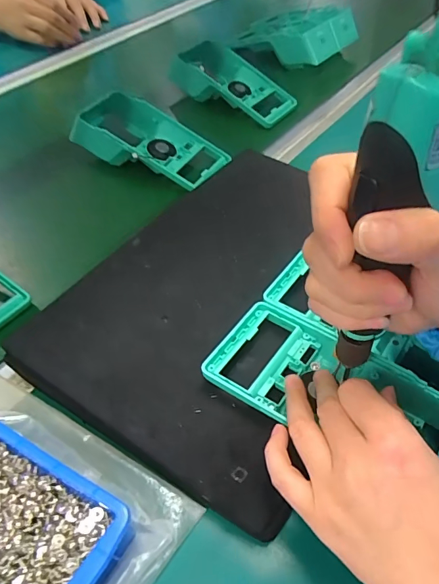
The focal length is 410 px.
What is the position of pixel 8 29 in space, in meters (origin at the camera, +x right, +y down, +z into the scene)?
(-0.331, -0.413, 0.786)

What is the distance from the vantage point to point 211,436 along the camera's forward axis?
0.27 m

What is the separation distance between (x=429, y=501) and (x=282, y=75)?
0.71 meters

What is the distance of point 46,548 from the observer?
0.786ft

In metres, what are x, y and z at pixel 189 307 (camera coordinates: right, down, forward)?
(-0.023, 0.017, 0.355)

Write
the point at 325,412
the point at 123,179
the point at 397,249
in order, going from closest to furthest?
the point at 397,249, the point at 325,412, the point at 123,179

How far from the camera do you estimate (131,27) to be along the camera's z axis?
0.84 metres

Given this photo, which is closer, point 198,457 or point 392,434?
point 392,434

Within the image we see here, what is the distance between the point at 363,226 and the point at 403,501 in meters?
0.13

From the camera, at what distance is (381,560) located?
0.576 feet

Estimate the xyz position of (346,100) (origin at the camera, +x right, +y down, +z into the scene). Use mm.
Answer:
(198, -284, 650)

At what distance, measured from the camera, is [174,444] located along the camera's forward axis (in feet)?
0.88

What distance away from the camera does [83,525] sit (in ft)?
0.79

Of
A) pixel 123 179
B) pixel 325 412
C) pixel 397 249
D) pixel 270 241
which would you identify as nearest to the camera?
pixel 397 249

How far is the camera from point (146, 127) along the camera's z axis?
22.75 inches

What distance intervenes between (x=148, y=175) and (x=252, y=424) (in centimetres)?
35.5

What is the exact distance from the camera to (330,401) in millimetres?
231

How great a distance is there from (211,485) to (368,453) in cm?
11.2

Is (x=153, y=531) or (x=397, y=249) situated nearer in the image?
(x=397, y=249)

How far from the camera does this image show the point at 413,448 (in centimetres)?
18.1

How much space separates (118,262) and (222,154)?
229 millimetres

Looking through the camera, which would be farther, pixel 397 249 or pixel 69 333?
pixel 69 333

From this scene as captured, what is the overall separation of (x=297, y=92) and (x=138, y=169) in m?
0.35
